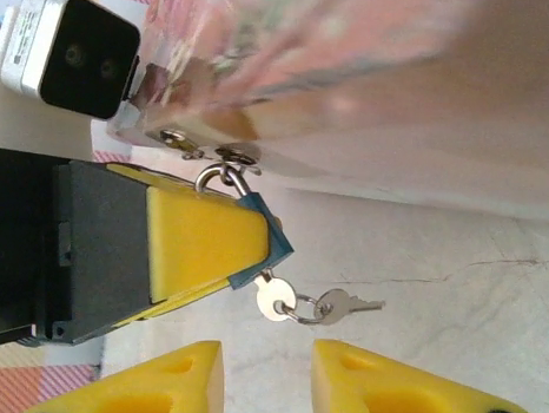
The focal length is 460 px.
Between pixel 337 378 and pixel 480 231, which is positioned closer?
pixel 337 378

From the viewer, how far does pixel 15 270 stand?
0.494 feet

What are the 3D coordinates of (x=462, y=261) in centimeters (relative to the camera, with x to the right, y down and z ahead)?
(7.3, 2.1, 18.2)

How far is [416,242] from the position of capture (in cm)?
20.3

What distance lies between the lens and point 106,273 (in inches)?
5.67

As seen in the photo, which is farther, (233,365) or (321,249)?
(233,365)

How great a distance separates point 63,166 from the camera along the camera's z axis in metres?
0.16

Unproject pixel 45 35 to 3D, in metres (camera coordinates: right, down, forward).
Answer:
(-0.079, -0.059, 0.154)

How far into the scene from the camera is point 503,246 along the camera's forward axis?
0.17 meters

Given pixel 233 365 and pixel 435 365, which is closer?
pixel 435 365

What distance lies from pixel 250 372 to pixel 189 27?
0.24 metres

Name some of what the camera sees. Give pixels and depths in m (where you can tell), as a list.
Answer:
- spare key (348, 306)
- padlock (271, 240): 0.150 m
- shackle (225, 177): 0.157 m

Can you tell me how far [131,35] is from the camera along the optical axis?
0.18 m

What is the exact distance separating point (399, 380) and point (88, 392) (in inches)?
1.91

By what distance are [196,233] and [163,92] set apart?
0.05 meters

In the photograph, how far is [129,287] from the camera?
0.14m

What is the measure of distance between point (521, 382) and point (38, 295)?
167mm

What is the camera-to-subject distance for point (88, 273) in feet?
0.48
